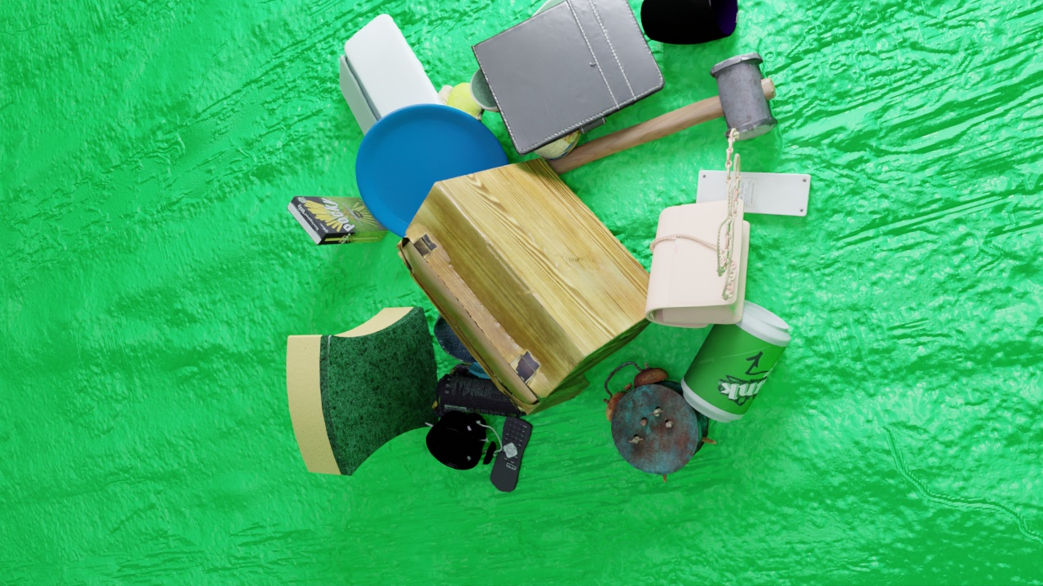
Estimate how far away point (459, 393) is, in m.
1.15
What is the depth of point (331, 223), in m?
1.15
